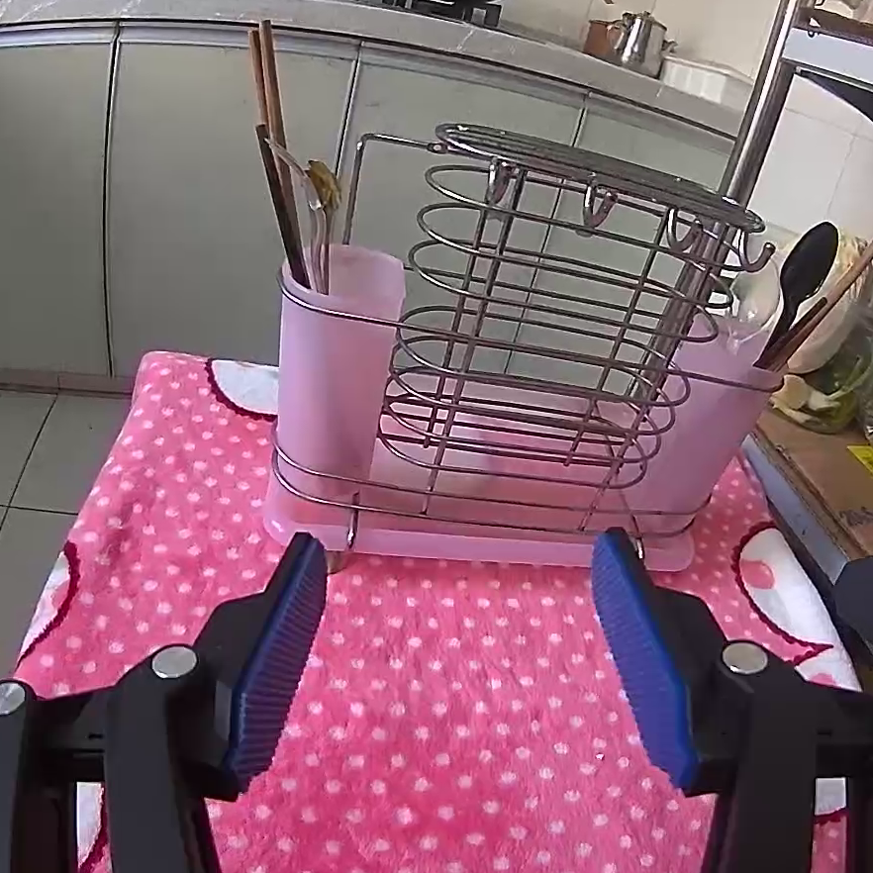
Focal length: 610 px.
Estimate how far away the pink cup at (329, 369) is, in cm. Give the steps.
Physical size ~ 5.3 cm
Edge pixels: (279, 368), (388, 372)
Size in pixels = sqrt((388 - 279)**2 + (372 - 368)**2) = 109 px
Distance from the camera = focal length * physical size / size in pixels = 610 * 5.3 / 109 = 29.7 cm
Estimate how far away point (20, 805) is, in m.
0.045
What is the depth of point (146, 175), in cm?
87.1
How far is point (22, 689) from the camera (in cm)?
6.3
